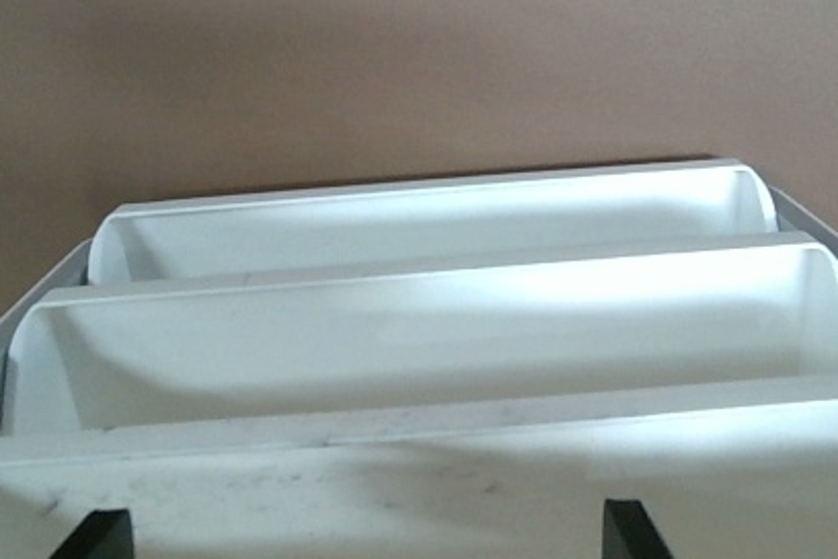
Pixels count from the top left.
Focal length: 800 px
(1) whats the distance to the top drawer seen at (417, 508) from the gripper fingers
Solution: around 35 millimeters
